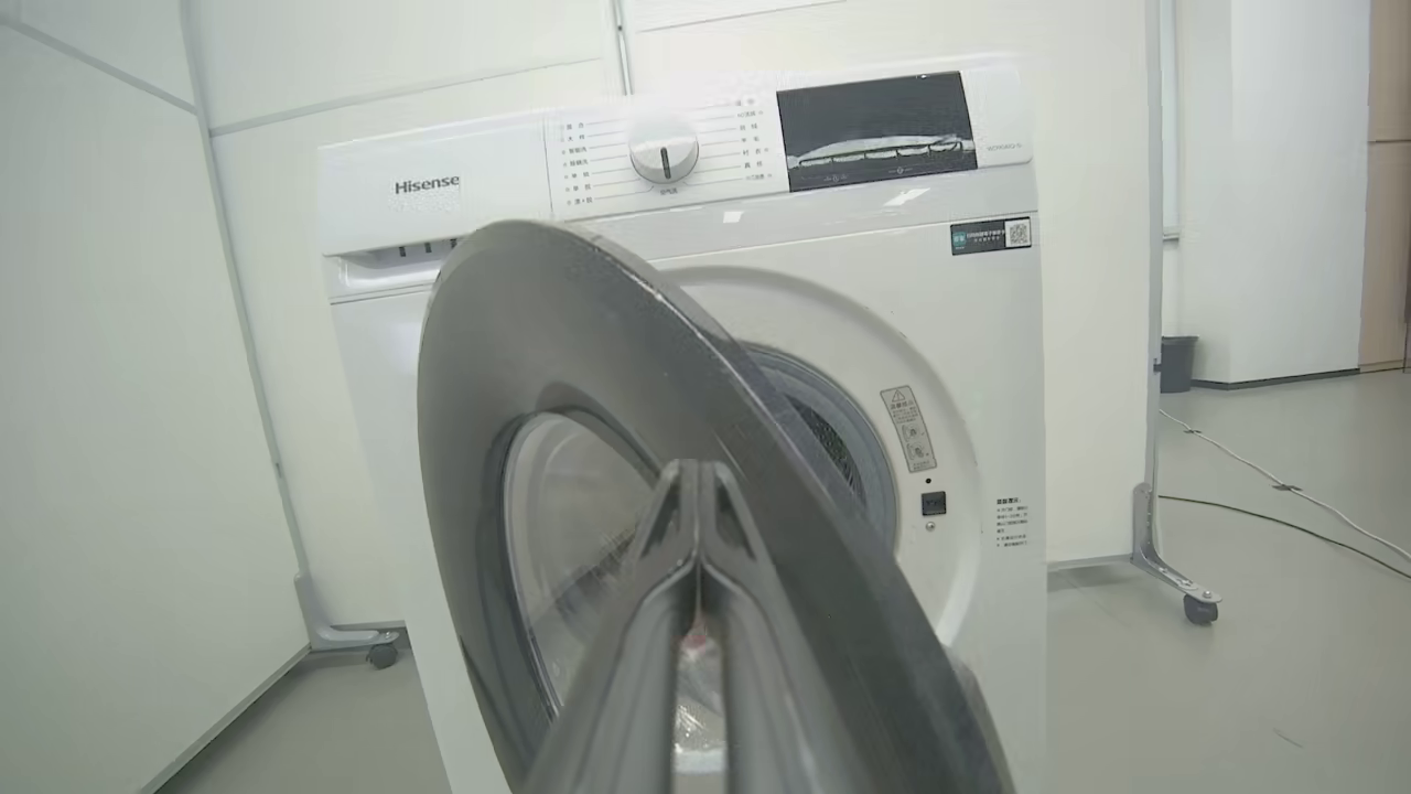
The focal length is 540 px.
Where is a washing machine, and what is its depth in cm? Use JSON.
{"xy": [816, 196], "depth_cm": 42.9}
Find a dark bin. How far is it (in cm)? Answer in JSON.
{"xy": [1177, 345], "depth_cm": 257.8}
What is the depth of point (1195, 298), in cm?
257.5
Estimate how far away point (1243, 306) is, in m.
2.438
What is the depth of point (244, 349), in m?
1.064
